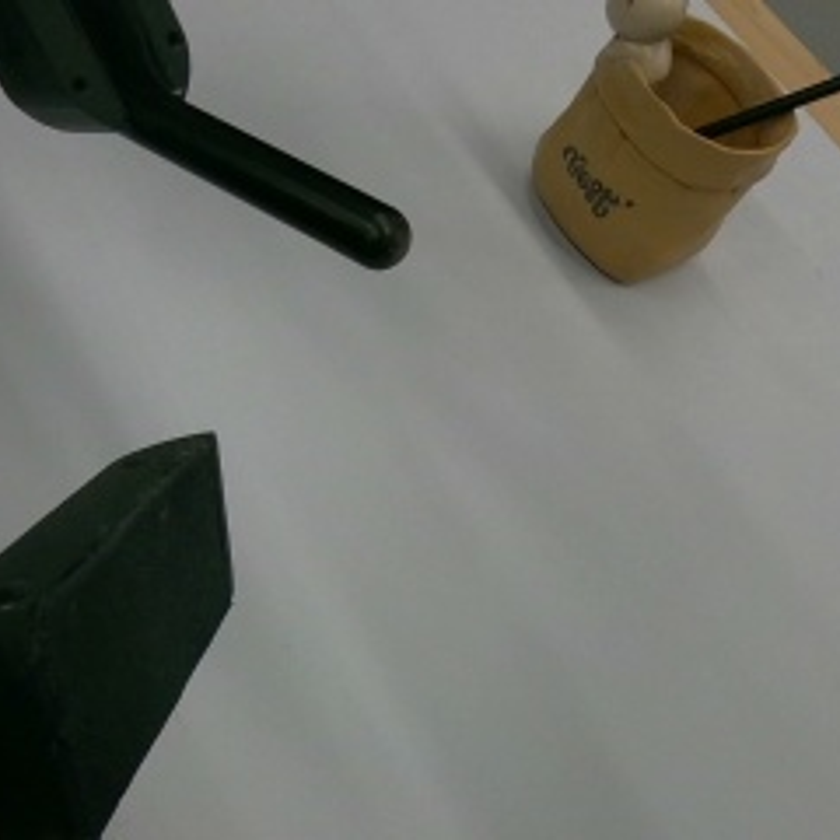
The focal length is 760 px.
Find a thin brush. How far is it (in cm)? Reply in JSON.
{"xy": [831, 82], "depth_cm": 27.6}
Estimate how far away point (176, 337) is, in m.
0.248
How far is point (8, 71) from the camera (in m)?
0.141
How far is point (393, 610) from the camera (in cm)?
22.7
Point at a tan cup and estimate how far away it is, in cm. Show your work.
Pixel: (645, 173)
Opposite edges: (575, 243), (740, 49)
Span in the image = √((740 − 575)² + (243 − 49)²) = 255 px
Actual span ≈ 9.9 cm
Depth = focal length × actual span ÷ span in the image = 760 × 9.9 ÷ 255 = 29.5 cm
